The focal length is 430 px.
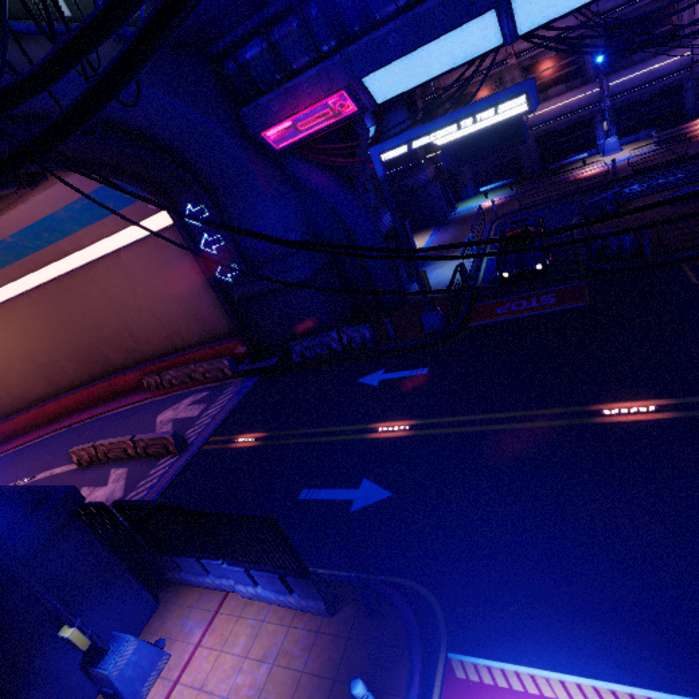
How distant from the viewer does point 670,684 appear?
19.5ft

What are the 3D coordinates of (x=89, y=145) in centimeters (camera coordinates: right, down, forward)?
(-866, -678, 1437)

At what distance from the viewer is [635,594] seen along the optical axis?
7033mm

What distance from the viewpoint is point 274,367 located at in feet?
67.8

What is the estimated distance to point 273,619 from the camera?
9.09 meters

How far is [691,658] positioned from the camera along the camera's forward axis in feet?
20.0

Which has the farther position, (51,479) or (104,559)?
(51,479)

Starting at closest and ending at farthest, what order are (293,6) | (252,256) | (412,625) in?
(412,625), (293,6), (252,256)

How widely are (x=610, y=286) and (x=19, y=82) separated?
55.3 feet

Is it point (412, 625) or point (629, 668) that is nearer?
point (629, 668)

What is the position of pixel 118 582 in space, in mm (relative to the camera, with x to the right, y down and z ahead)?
(-5310, 5373, 9938)

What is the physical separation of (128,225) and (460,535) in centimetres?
2059

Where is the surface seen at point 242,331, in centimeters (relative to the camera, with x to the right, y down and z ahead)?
(-550, -93, 2214)

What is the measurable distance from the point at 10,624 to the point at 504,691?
351 inches

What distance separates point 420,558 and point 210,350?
58.9 feet

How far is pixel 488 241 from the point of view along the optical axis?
8.89ft

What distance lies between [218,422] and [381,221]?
12817 millimetres

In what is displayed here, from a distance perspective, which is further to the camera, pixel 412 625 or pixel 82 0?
pixel 82 0

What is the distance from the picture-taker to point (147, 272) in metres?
22.9

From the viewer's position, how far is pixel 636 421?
9.95 meters

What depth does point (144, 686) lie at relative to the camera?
28.7 ft

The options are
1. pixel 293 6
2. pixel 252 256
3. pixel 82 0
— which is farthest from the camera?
pixel 252 256

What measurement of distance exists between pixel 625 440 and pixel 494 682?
5820mm
